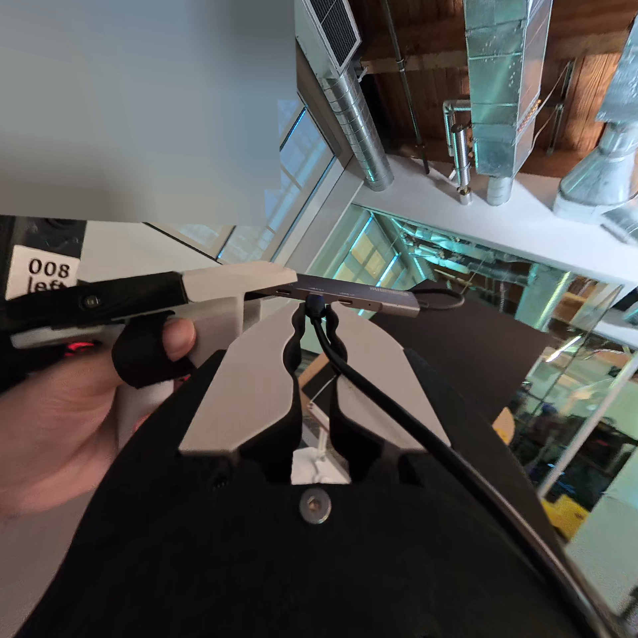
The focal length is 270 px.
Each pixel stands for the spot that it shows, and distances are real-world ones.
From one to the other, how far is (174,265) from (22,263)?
10.103 ft

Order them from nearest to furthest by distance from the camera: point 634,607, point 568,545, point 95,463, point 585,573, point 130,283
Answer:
1. point 130,283
2. point 95,463
3. point 634,607
4. point 585,573
5. point 568,545

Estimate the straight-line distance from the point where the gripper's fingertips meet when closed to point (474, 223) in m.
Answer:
3.232

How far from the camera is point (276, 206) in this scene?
3435 millimetres

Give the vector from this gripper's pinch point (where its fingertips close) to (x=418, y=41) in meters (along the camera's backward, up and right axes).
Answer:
(-2.077, 2.296, 0.825)

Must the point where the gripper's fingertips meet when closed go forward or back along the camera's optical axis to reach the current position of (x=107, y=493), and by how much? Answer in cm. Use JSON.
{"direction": "back", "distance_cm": 9.0}

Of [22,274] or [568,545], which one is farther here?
[568,545]

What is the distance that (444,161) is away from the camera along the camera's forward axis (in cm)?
315.4

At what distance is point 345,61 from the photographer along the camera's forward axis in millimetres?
2141

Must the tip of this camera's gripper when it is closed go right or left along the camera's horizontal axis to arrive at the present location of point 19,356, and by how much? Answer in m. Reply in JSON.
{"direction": "left", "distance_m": 0.157}

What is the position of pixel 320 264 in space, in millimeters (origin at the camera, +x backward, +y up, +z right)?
(-3978, 817, 22)

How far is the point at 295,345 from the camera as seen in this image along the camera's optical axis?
4.16 inches

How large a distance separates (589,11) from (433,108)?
59.18 inches

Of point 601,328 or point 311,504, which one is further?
point 601,328

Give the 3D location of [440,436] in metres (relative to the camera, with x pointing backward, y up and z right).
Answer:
(-0.067, -0.029, 0.030)

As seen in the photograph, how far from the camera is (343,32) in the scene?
6.631ft

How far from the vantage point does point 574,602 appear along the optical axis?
0.042 metres

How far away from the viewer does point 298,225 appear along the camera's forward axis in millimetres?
3693

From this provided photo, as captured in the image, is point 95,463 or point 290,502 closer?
point 290,502

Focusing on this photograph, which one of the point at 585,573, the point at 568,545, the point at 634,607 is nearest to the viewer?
the point at 634,607

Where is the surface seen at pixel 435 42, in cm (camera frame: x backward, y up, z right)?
(-212.6, 219.4, 92.8)

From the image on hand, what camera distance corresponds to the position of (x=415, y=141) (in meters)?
3.434

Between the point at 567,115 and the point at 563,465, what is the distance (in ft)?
11.193

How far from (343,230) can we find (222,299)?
4.018 metres

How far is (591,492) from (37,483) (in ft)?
21.399

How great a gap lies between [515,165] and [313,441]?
266.4 centimetres

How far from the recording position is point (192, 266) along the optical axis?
299.1cm
